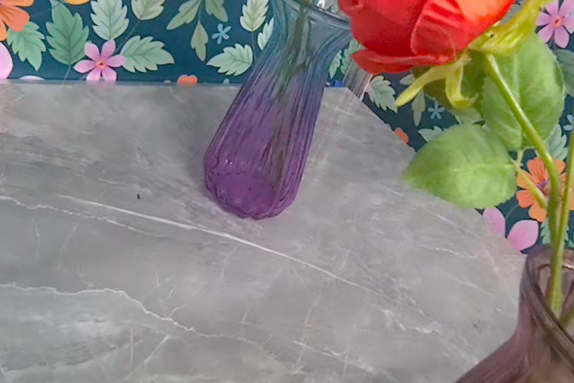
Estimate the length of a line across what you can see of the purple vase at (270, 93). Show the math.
Actual size ≈ 7.7 cm
Edge pixels: (242, 84), (319, 110)
Size in pixels = √((319 - 242)² + (110 - 84)²) = 81 px
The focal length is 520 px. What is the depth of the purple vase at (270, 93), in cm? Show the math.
Distance from the camera = focal length × actual size / size in pixels = 520 × 7.7 / 81 = 49.4 cm
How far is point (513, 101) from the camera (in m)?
0.220
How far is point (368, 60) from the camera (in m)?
0.225
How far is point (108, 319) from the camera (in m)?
0.391
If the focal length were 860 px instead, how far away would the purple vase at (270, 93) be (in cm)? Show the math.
Distance from the camera = focal length × actual size / size in pixels = 860 × 7.7 / 81 = 81.8 cm
